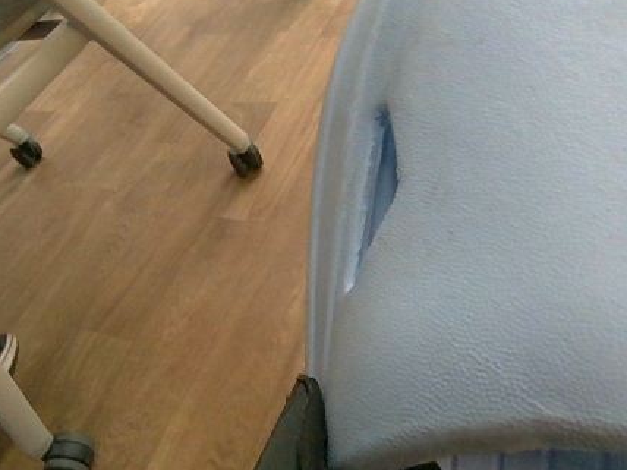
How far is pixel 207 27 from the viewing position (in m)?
1.24

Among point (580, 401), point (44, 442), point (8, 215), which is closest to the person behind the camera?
point (580, 401)

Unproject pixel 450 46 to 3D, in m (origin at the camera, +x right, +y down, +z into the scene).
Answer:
(0.020, -0.027, 0.088)

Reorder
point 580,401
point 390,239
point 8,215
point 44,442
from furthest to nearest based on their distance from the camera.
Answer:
point 8,215, point 44,442, point 390,239, point 580,401

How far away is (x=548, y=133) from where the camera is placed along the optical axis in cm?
7.2

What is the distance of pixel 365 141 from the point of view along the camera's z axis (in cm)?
9.6

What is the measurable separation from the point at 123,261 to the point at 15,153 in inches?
16.02

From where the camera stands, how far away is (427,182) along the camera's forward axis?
7.8 cm

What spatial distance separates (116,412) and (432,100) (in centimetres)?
67.6

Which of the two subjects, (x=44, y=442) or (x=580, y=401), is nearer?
(x=580, y=401)

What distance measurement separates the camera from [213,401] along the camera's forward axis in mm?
650

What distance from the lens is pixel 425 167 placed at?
7.9 cm

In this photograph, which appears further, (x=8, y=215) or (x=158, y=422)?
(x=8, y=215)

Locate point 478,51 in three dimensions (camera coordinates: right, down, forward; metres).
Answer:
(0.023, -0.025, 0.084)

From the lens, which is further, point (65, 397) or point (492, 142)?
point (65, 397)

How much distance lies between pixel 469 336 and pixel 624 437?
1.7cm

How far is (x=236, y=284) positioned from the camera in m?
0.77

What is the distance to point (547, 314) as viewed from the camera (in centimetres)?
6.3

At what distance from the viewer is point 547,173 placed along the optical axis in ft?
0.23

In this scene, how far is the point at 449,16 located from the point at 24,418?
599mm

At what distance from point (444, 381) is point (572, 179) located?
0.03 m

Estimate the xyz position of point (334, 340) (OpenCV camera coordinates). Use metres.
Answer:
(0.003, 0.015, 0.083)
